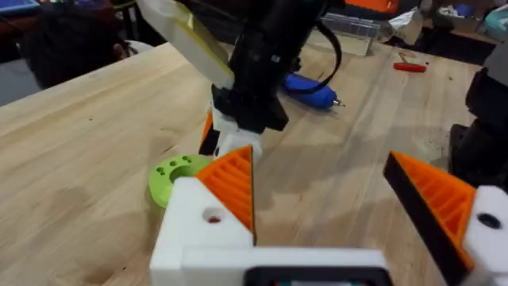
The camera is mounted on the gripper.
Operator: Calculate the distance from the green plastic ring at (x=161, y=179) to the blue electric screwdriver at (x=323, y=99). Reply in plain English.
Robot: It comes to 32.5 cm.
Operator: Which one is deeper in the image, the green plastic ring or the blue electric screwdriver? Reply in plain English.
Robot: The blue electric screwdriver is more distant.
